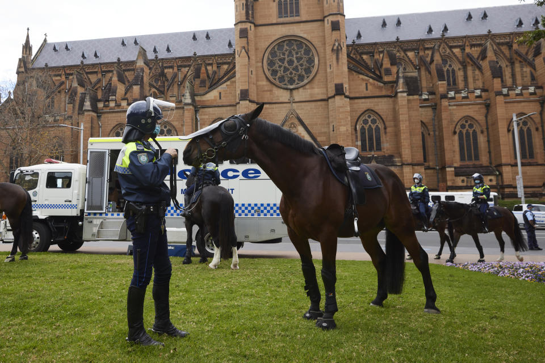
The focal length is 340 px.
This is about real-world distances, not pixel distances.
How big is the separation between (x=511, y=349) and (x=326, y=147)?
268 cm

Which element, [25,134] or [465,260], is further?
[25,134]

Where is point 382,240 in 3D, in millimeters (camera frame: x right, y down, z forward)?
(4804, 2556, 14812)

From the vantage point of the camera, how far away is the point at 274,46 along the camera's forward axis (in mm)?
29297

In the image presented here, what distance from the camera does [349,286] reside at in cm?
575

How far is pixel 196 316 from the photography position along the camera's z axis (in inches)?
157

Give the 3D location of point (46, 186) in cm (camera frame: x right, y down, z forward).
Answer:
(-753, 16, 1134)

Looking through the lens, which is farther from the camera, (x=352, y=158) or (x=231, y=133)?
(x=352, y=158)

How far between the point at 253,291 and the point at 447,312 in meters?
2.68

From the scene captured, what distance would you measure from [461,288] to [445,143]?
29963 mm

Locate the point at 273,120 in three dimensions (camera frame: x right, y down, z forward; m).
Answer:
(0.12, -5.15, 28.72)

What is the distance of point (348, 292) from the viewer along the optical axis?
5.29 m

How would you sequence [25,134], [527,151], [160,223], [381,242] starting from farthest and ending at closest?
[527,151], [25,134], [381,242], [160,223]

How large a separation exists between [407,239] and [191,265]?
550 centimetres

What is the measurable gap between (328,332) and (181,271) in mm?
4552

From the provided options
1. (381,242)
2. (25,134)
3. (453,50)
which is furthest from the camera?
(453,50)

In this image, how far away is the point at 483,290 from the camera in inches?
222

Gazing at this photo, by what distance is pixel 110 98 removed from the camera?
112ft

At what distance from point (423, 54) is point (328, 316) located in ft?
143

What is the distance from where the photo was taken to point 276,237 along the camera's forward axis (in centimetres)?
1054

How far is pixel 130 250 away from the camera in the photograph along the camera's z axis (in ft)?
33.7

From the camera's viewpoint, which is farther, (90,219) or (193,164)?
(90,219)

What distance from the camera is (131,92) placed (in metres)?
36.0
